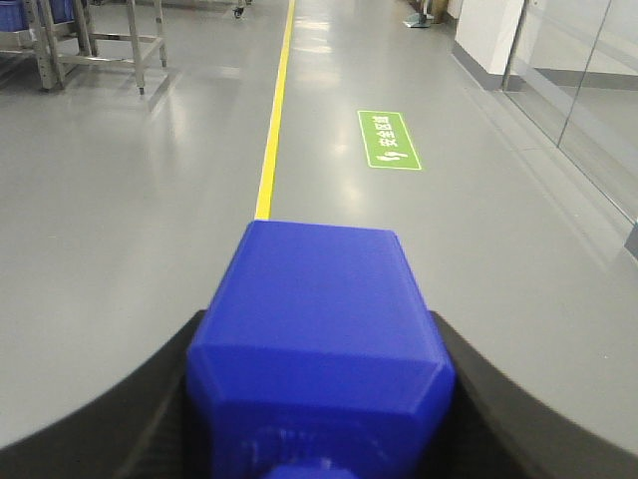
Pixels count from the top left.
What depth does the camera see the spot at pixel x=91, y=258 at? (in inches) 65.4 inches
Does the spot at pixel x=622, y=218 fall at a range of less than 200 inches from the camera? yes
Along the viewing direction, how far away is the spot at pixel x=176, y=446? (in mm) 82 millimetres
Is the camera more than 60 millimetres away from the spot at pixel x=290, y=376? yes
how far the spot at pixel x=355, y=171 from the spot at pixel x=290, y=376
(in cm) 229.2 centimetres
